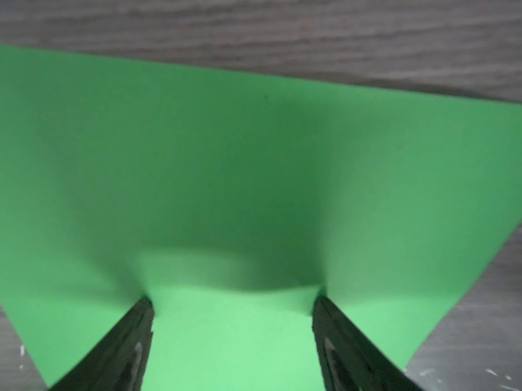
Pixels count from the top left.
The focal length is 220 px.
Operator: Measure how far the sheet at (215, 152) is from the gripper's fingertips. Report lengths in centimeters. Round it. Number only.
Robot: 7
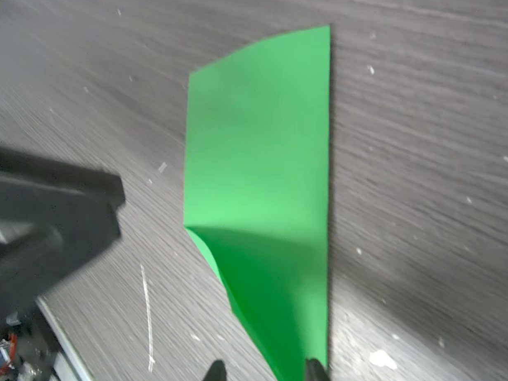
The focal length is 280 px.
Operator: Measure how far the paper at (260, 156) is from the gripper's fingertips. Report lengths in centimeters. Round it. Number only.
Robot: 11
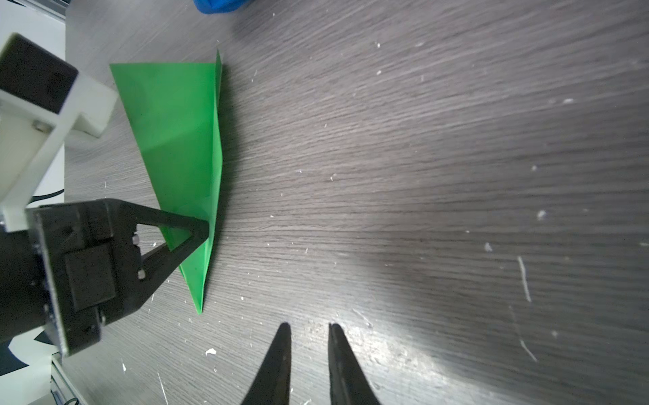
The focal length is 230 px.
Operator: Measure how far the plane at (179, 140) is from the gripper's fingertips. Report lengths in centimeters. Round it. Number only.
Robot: 17
